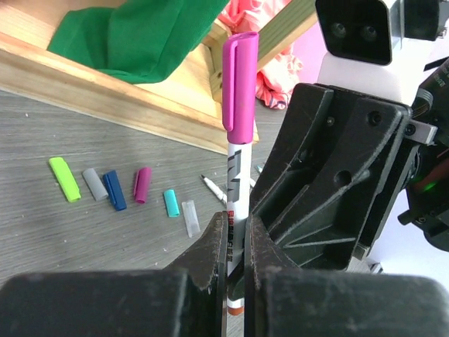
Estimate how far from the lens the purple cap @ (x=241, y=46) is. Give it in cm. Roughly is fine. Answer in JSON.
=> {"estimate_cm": 11}
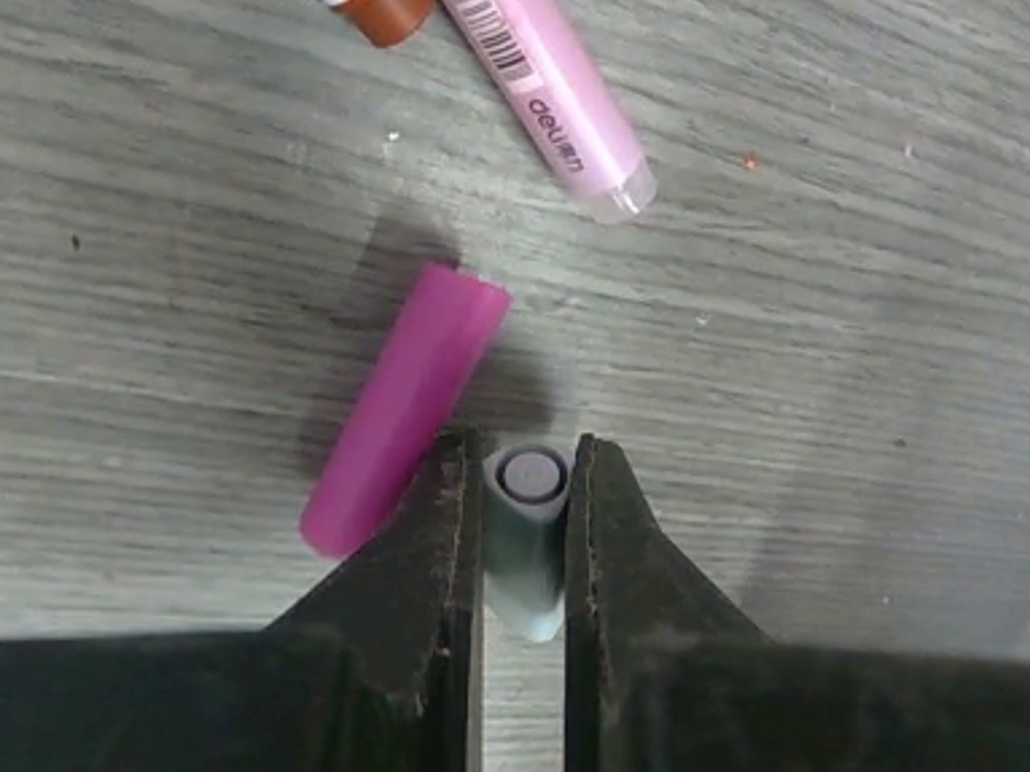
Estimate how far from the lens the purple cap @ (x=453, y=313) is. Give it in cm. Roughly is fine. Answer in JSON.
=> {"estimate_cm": 13}
